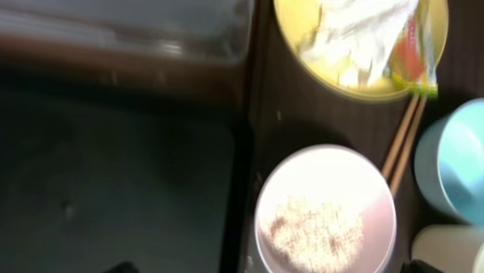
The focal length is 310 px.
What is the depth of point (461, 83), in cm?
33.5
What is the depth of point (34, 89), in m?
0.23
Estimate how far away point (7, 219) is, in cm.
22.2
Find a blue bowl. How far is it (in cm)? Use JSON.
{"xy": [476, 156], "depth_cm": 32.6}
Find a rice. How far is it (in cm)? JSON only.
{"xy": [314, 231], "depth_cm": 26.6}
